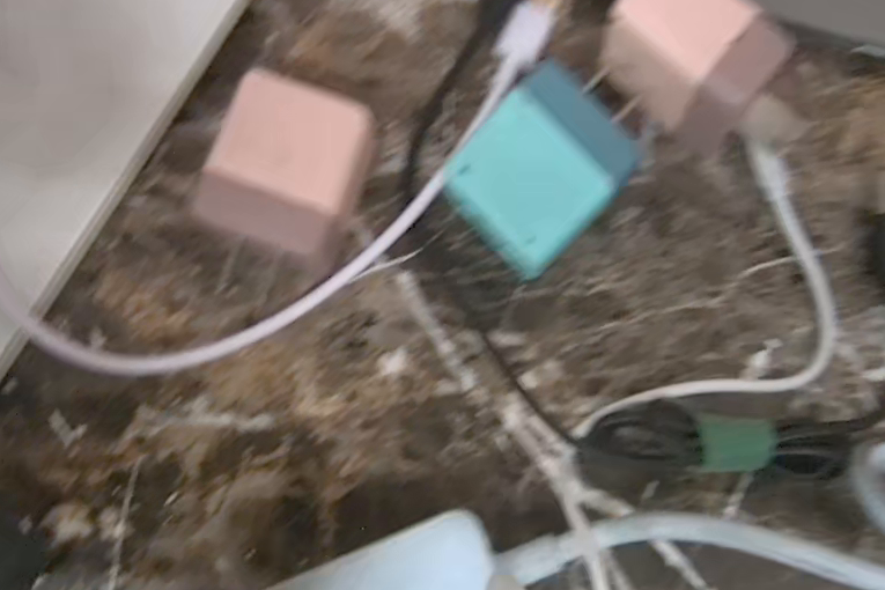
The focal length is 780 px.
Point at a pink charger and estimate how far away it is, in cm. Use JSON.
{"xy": [290, 153], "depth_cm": 22.4}
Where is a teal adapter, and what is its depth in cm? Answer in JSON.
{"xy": [545, 163], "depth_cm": 22.4}
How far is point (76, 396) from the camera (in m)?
0.241
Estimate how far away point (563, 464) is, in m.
0.240
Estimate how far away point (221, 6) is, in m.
0.244
